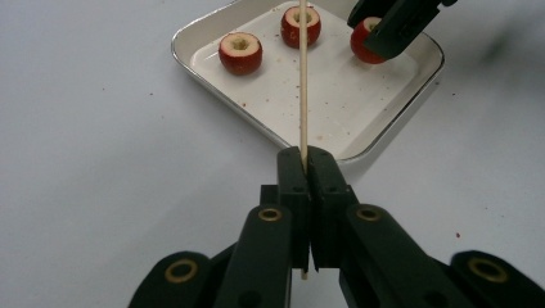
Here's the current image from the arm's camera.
1. Give me the depth of point (356, 89). Use inches.
Somewhere near 7.6 inches.
2. Give me the depth of point (174, 145). Use inches.
Somewhere near 6.4 inches.
3. Give me the depth of point (334, 217). Use inches.
Somewhere near 2.8 inches.
4. Give me the depth of point (44, 99). Use inches.
Somewhere near 7.0 inches.
5. Give me the depth of point (162, 184). Use inches.
Somewhere near 5.9 inches.
6. Give me the depth of point (415, 73). Use inches.
Somewhere near 8.1 inches.
